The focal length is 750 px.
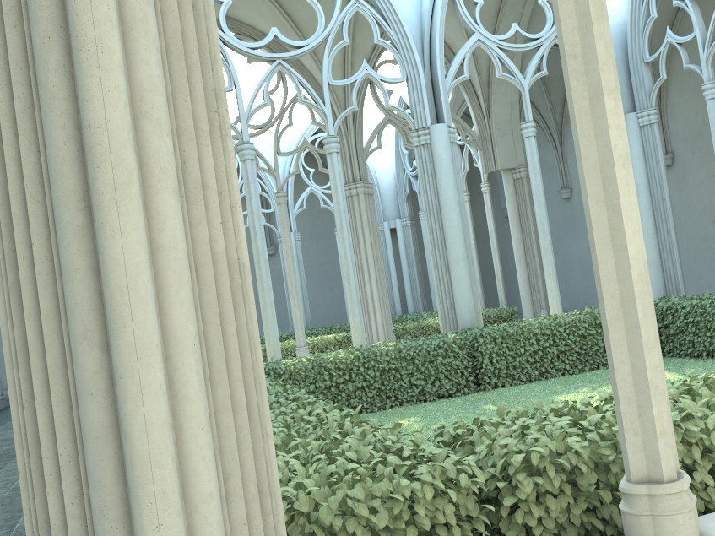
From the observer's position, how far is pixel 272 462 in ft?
7.40

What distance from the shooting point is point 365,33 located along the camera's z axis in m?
15.3

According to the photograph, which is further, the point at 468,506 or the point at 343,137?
the point at 343,137

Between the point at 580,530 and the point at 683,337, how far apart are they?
8949 millimetres

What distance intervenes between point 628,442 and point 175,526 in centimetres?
156

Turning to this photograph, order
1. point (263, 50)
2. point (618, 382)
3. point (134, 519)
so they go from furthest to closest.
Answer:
point (263, 50) → point (618, 382) → point (134, 519)

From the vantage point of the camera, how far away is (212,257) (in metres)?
2.19

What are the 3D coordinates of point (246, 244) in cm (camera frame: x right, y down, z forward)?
(-34, -7, 229)

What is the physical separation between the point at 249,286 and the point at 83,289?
1.63ft

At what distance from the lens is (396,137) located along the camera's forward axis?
2427 cm

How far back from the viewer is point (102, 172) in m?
1.92

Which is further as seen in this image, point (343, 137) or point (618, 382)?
point (343, 137)

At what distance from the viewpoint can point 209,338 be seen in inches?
84.2

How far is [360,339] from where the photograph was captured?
11035 millimetres

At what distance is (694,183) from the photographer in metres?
17.5

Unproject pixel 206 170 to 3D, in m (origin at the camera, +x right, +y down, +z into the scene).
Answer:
(-0.44, -0.29, 2.20)

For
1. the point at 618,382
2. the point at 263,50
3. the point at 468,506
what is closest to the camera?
the point at 618,382

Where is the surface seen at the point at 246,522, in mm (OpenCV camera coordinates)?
(-312, 718, 2122)

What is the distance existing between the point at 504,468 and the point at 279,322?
83.2ft

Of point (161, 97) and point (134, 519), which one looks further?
point (161, 97)

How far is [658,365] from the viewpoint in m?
2.56

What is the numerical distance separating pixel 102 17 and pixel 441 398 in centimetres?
891

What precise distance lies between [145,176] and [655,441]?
1871 millimetres
